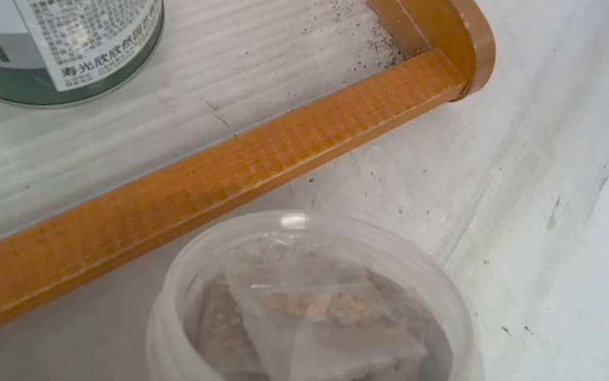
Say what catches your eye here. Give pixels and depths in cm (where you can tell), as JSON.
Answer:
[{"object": "clear lidded cup", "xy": [311, 361]}, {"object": "bottom rail", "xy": [37, 249], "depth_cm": 13.4}]

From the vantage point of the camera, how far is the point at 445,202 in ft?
0.62

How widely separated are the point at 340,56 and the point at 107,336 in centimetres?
12.8

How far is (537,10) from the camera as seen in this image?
238 mm

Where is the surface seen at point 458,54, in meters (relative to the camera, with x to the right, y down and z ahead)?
(0.058, -0.048, 0.180)

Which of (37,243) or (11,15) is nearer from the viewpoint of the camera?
(11,15)

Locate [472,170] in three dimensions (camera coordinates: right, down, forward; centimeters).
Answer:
(6.7, -0.8, 19.6)

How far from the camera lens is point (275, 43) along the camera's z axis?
0.19 m

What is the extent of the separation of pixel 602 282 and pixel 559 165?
0.05m

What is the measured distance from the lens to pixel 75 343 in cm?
14.4

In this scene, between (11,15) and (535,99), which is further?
(535,99)

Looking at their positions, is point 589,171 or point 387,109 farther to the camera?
point 589,171

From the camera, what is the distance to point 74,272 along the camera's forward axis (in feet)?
0.44

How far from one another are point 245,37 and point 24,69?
0.08 metres

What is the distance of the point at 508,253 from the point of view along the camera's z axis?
188 millimetres

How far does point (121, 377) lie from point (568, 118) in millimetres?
204

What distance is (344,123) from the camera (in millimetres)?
167

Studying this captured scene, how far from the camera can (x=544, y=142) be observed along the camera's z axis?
0.21 m
